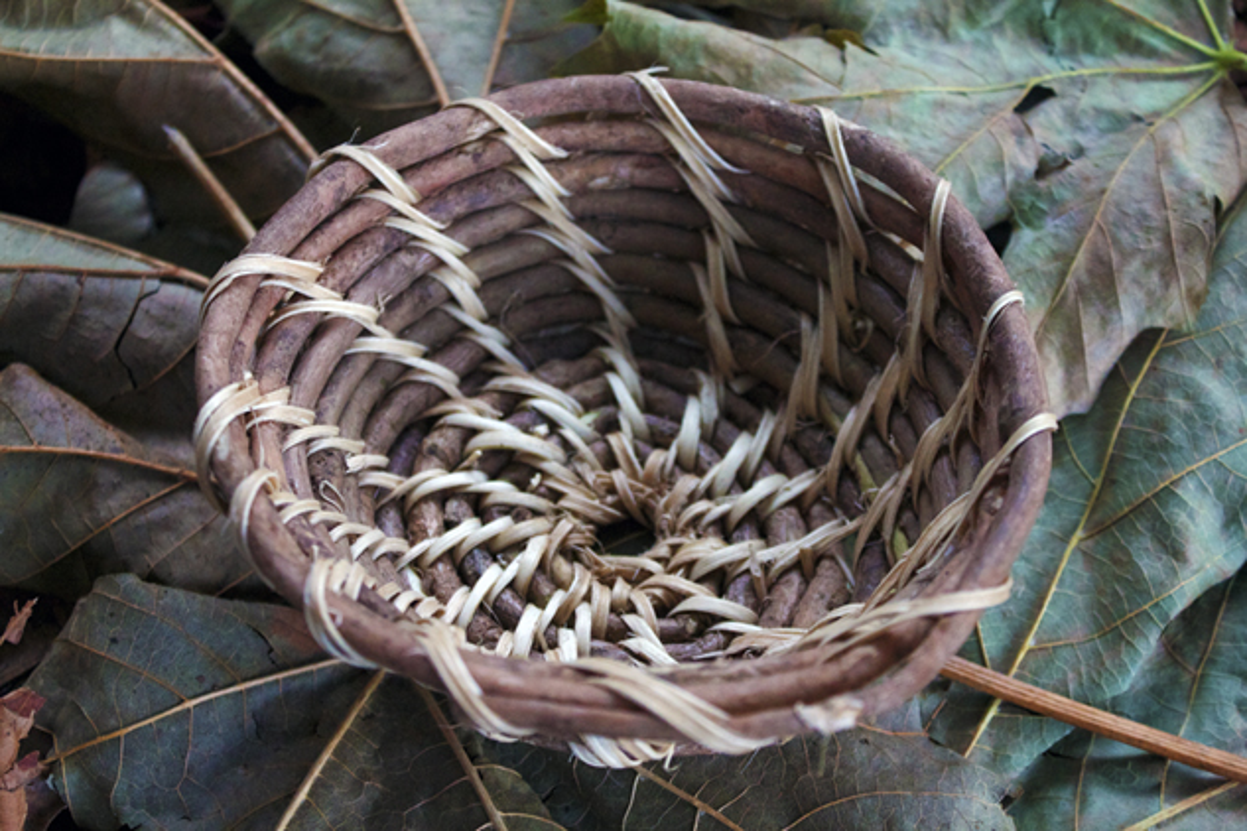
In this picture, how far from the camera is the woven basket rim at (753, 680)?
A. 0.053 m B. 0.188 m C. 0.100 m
B. 0.188 m
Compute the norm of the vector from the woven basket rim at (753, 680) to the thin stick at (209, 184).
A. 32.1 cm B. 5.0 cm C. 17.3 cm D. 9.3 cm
C. 17.3 cm
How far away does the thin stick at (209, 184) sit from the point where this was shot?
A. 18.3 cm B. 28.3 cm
B. 28.3 cm
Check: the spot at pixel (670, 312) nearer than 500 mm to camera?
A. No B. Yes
B. Yes
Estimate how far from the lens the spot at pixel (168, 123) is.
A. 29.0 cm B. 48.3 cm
A. 29.0 cm
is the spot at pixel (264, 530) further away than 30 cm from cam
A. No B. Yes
A. No
